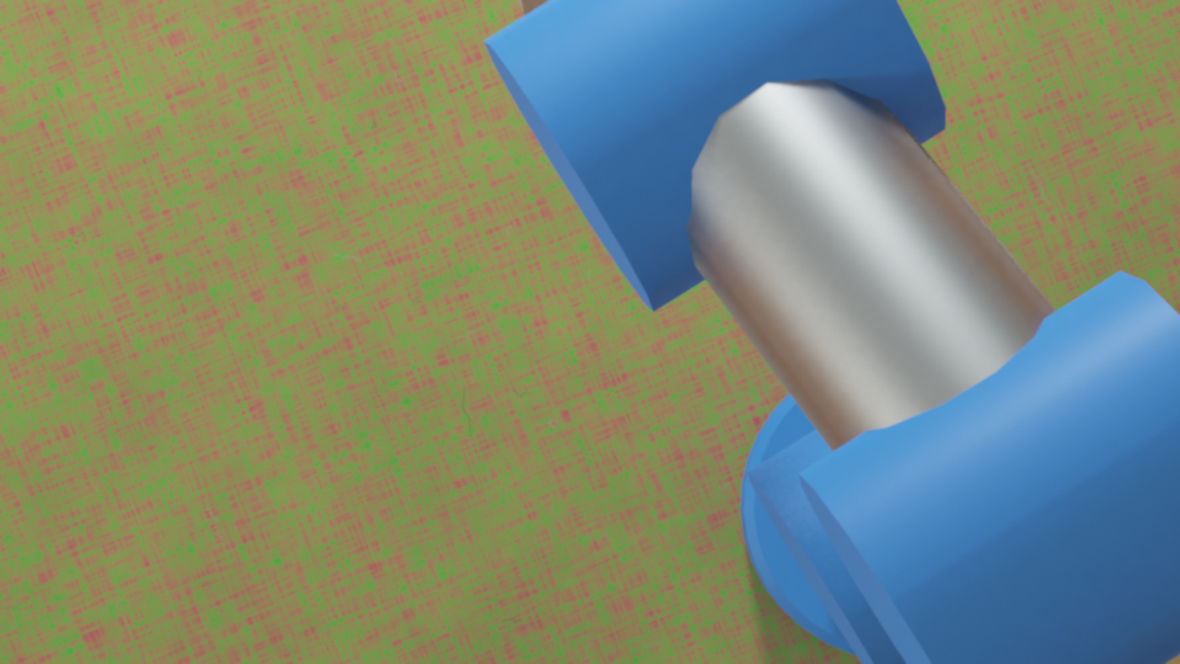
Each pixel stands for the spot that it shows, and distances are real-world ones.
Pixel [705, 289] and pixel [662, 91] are 0.40 metres apart.
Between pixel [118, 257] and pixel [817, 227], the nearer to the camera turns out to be pixel [817, 227].
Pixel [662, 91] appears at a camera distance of 0.85 metres.
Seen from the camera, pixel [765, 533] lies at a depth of 1.20 metres.
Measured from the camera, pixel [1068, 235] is 1.24 metres away.
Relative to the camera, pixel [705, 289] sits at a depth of 1.24 metres.
